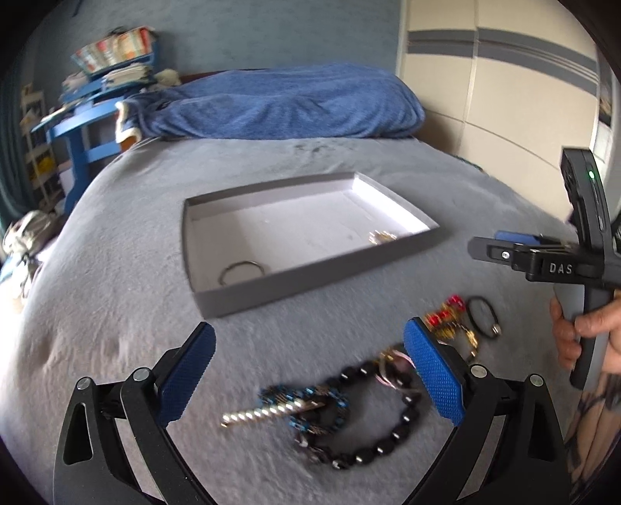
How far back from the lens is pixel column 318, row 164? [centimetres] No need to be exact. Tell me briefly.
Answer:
Measured from the camera, pixel column 318, row 164 is 55cm away.
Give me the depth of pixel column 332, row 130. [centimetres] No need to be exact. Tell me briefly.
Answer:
The distance between the lens and pixel column 332, row 130 is 91cm.
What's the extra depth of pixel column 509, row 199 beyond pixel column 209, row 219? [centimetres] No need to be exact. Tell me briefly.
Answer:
In this image, pixel column 509, row 199 is behind pixel column 209, row 219 by roughly 20cm.
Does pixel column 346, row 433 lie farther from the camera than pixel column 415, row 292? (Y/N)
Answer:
N
